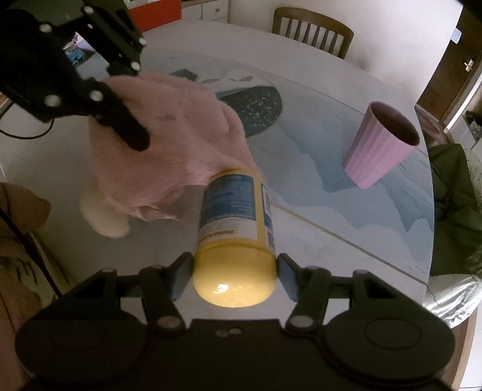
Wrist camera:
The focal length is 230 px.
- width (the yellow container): 5.0 cm
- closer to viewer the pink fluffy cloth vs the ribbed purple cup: the pink fluffy cloth
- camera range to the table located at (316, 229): 23.8 cm
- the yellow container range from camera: 13.2 cm
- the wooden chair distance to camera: 84.6 cm
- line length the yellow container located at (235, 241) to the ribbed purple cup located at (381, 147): 19.5 cm
